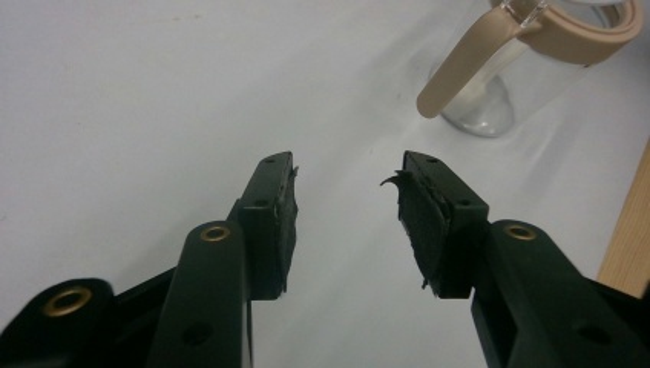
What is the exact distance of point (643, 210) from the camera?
255 millimetres

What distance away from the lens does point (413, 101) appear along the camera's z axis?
0.794ft

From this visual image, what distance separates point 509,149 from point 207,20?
0.236 metres

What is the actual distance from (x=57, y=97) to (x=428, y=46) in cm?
25.8

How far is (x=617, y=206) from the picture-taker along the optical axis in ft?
0.802

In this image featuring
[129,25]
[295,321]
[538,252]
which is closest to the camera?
[538,252]

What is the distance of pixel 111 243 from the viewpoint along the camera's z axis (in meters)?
0.162

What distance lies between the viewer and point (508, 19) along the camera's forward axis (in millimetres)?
154

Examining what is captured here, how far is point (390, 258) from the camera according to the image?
0.621 feet

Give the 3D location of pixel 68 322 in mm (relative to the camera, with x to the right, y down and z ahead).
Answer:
(-41, 22, 53)

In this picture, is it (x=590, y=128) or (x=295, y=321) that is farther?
(x=590, y=128)

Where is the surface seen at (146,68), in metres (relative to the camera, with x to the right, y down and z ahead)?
(-0.112, -0.072, 0.206)

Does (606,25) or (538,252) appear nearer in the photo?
(538,252)

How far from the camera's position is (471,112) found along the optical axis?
0.232m

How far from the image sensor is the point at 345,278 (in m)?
0.179

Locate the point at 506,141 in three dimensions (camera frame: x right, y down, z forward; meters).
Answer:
(0.135, -0.032, 0.246)

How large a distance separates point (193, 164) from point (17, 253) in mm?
87

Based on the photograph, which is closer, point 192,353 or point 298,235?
point 192,353

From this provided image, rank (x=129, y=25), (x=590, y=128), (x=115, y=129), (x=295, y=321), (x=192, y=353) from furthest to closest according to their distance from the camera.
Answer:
1. (x=590, y=128)
2. (x=129, y=25)
3. (x=115, y=129)
4. (x=295, y=321)
5. (x=192, y=353)

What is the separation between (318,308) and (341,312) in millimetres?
12

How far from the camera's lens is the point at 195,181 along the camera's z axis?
0.602ft

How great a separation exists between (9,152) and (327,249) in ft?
0.562

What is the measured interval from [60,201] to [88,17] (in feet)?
0.417
